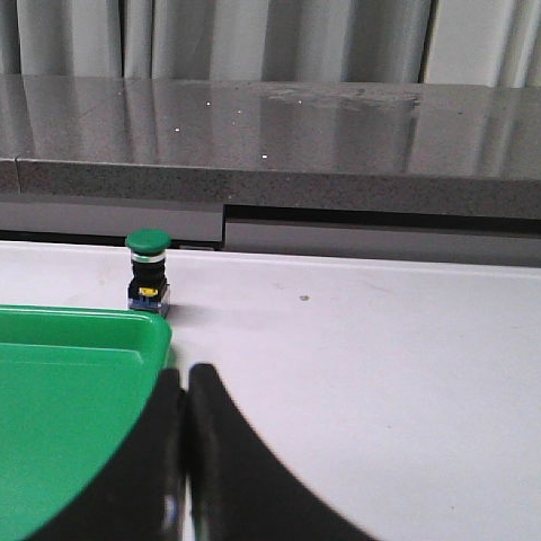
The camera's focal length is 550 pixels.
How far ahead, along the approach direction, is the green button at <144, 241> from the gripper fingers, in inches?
13.1
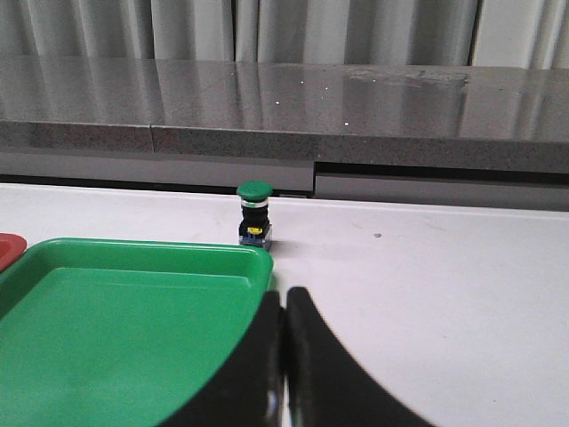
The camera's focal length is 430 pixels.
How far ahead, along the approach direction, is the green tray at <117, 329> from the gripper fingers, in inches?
8.5
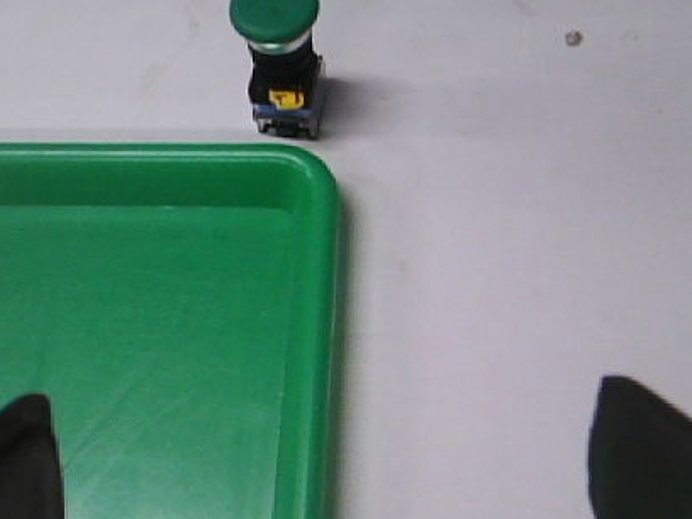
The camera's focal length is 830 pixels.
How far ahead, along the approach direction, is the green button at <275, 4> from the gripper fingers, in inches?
10.2
